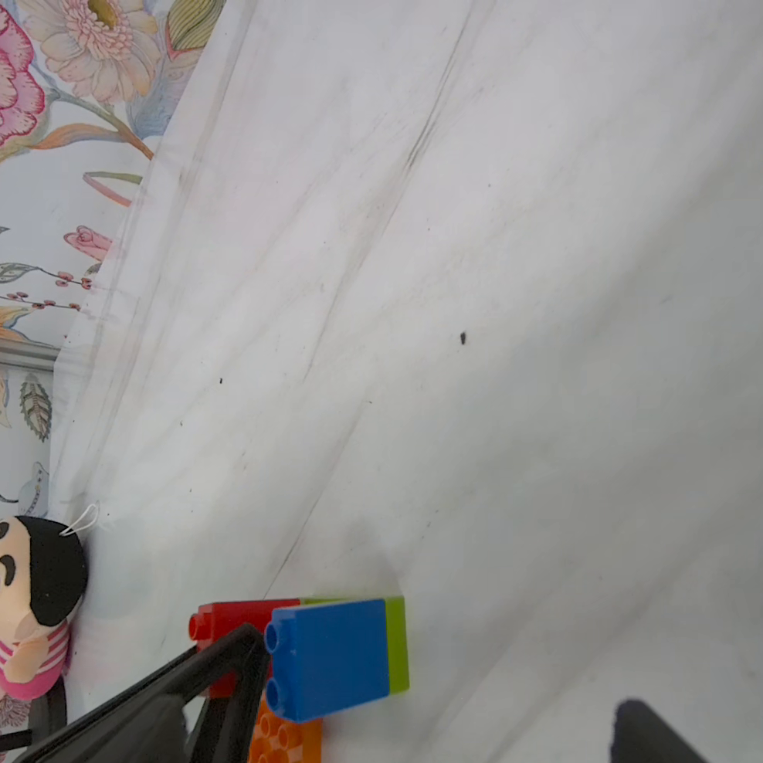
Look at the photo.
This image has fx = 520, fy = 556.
What gripper opening do I need for the blue brick at x=323, y=642?
1.5 inches or so.
What is the distance between the camera and the blue brick at x=323, y=642?
Around 6.3 inches.
